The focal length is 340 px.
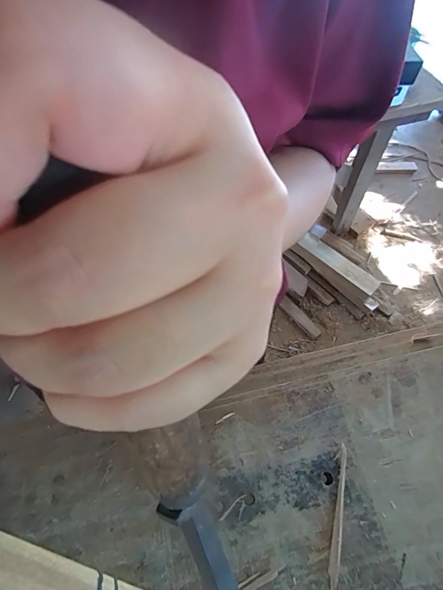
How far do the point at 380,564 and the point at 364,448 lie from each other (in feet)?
0.288

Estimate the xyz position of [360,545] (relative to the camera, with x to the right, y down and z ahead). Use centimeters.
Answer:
(11.6, 21.0, 28.2)

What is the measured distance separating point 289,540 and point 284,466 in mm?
56

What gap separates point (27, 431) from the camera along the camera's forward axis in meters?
0.360

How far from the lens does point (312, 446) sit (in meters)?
0.323

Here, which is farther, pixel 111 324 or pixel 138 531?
pixel 138 531

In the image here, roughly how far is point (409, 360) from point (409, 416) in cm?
6.0

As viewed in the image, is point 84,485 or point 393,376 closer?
point 84,485

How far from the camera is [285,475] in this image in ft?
1.021

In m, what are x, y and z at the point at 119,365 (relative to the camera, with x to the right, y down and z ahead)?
(-0.020, 0.014, 0.067)

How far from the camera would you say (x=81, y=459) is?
0.320m

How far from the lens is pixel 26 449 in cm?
34.5

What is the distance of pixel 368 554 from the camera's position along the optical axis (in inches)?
10.96

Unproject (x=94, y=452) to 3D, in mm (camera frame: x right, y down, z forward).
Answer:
(-122, 154, 324)

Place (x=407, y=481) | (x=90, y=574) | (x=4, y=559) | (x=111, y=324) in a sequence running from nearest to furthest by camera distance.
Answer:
(x=111, y=324) < (x=4, y=559) < (x=90, y=574) < (x=407, y=481)

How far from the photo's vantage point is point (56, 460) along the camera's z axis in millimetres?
322

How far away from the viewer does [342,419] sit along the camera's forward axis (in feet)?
1.101

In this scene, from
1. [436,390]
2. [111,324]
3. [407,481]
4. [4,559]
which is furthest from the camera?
[436,390]

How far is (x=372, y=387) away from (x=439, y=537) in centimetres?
13.0

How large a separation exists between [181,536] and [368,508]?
0.538ft

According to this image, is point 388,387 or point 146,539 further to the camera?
point 388,387

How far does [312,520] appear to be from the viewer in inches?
11.53

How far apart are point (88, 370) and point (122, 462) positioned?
303mm
